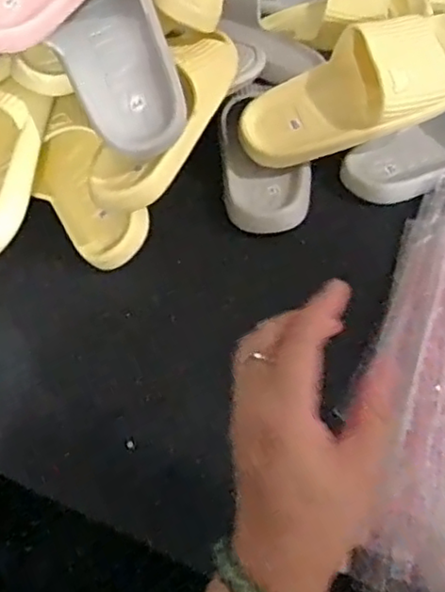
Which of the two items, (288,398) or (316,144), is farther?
(316,144)

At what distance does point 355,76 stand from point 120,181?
10.57 inches

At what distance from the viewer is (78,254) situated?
1.972ft

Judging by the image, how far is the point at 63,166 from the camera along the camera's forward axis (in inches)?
25.98

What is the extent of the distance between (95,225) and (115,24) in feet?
0.633

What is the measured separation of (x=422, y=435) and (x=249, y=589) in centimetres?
18.7

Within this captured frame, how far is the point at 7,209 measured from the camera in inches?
22.10

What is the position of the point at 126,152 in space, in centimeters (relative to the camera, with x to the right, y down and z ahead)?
(-8.5, -12.7, 54.1)

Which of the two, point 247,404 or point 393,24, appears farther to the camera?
point 393,24

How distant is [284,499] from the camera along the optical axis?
33.6 cm

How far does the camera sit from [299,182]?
63.9cm

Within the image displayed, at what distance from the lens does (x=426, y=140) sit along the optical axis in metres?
0.653

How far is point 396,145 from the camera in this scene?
0.650 meters

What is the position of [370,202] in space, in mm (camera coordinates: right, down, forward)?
(148, -95, 619)

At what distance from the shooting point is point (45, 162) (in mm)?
669

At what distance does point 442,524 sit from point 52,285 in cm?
36.8

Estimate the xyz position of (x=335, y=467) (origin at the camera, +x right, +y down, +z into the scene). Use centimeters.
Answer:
(5.6, 8.0, 33.9)

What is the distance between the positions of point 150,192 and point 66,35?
164 millimetres

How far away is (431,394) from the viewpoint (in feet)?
1.591

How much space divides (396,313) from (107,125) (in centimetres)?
29.4
